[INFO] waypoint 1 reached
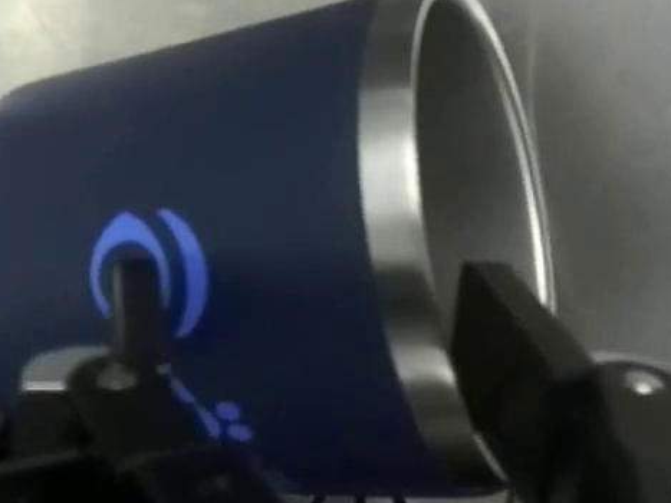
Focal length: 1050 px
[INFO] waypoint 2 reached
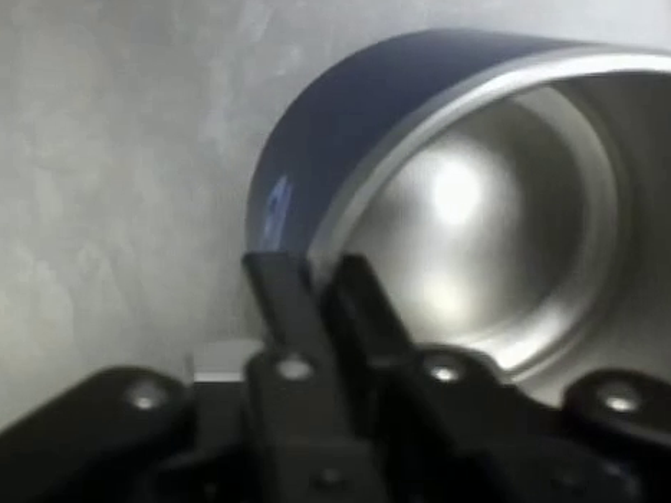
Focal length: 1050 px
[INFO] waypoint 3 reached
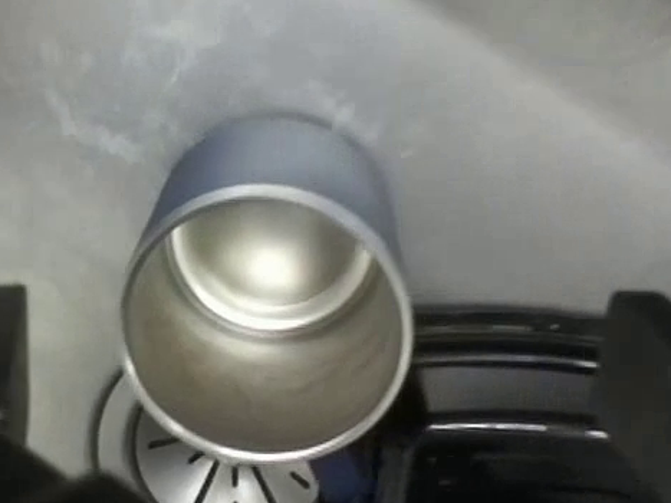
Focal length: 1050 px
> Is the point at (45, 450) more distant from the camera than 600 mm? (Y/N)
N.
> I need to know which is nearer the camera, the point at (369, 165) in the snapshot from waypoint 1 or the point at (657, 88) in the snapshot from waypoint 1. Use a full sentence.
For the point at (369, 165) in the snapshot from waypoint 1 versus the point at (657, 88) in the snapshot from waypoint 1, closer to the camera is the point at (369, 165) in the snapshot from waypoint 1.
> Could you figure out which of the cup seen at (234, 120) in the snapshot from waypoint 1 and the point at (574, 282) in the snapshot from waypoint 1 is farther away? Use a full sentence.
Of the pair the cup seen at (234, 120) in the snapshot from waypoint 1 and the point at (574, 282) in the snapshot from waypoint 1, the one farther out is the point at (574, 282) in the snapshot from waypoint 1.
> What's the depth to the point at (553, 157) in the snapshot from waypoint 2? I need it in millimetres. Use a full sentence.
Relative to the camera, the point at (553, 157) in the snapshot from waypoint 2 sits at a depth of 246 mm.
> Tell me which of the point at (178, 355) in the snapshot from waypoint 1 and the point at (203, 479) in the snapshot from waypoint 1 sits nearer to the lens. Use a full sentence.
Comparing how far the point at (178, 355) in the snapshot from waypoint 1 and the point at (203, 479) in the snapshot from waypoint 1 are from the camera, the nearer is the point at (203, 479) in the snapshot from waypoint 1.
